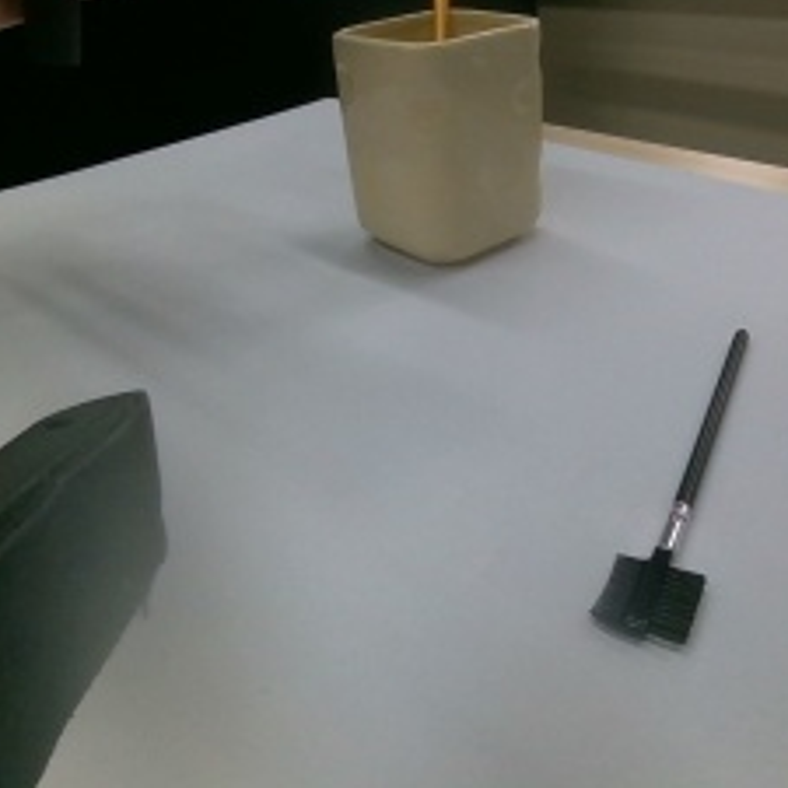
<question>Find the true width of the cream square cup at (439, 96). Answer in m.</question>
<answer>0.097 metres</answer>
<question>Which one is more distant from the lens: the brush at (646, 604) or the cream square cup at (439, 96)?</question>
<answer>the cream square cup</answer>
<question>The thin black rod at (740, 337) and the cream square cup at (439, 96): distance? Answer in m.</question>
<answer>0.168 metres</answer>
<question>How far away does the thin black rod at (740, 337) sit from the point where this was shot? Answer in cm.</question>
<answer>31.1 centimetres</answer>
